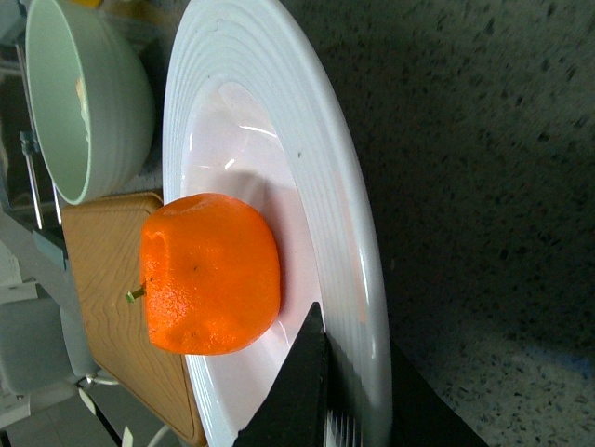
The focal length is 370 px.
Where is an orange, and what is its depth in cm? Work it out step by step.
Pixel: (209, 258)
Edges: (207, 193), (213, 354)
Size in pixels = √((213 - 207)² + (354 - 193)²) = 161 px
True size ≈ 6.6 cm
Depth = focal length × true size / size in pixels = 370 × 6.6 / 161 = 15.2 cm
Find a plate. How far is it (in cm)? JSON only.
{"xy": [257, 134], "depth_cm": 15.0}
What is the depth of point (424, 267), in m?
0.138
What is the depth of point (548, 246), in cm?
10.8
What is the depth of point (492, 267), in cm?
12.1
